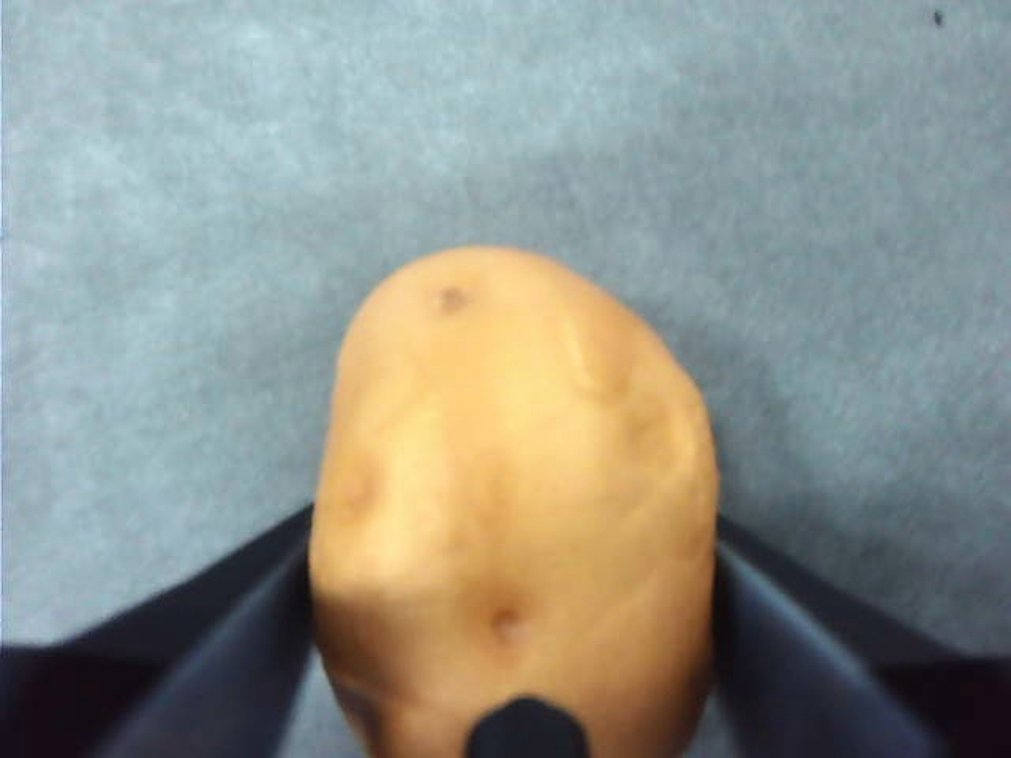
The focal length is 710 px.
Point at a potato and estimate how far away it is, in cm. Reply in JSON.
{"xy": [509, 458], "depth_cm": 8.4}
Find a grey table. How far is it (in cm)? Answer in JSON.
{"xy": [191, 237], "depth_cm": 16.1}
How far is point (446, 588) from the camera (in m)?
0.079
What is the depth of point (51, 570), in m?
0.143
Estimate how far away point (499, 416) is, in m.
0.086
